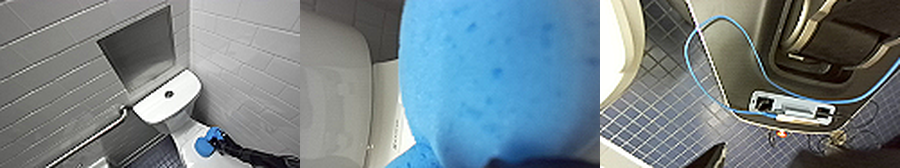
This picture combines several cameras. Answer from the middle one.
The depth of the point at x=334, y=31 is 10.8 in.
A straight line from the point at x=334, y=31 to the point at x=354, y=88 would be 4.2 in long.
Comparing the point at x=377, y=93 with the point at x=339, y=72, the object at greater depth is the point at x=377, y=93.
